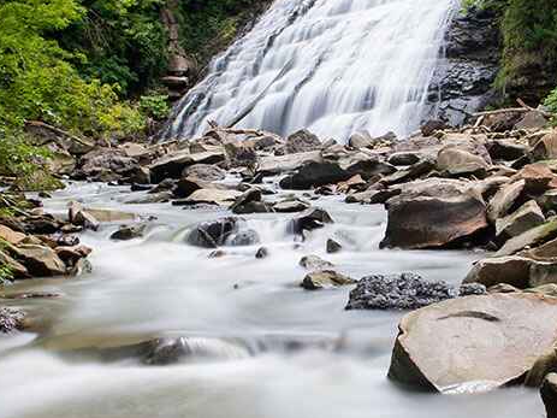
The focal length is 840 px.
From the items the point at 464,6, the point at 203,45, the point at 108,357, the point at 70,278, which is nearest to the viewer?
the point at 108,357

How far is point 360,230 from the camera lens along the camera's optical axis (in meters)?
8.18

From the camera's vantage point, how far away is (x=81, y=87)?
15.0 m

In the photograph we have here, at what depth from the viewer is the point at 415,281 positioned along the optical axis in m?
5.40

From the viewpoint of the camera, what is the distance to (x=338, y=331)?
4893mm

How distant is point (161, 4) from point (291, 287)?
2220cm

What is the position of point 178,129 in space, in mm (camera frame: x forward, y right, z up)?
(22802, -2529, 2155)

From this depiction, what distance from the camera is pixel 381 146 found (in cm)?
1431

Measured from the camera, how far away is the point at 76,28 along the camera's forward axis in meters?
24.4

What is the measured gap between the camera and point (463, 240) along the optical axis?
7100mm

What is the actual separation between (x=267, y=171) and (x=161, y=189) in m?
1.73

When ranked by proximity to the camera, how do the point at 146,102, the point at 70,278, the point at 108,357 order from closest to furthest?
the point at 108,357 < the point at 70,278 < the point at 146,102

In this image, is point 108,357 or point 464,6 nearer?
point 108,357

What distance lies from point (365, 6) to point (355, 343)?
19027mm

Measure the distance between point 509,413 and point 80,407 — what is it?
1.92 m

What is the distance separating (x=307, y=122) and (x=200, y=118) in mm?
4157

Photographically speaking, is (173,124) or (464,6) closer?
(464,6)

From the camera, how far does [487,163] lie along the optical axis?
9.79 metres

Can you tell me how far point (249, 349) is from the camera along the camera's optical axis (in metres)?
4.80

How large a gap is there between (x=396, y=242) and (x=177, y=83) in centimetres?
1949

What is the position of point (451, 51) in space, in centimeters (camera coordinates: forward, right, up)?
(1856, 395, 358)

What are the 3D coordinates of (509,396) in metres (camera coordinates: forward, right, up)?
(3.47, 0.96, -0.76)
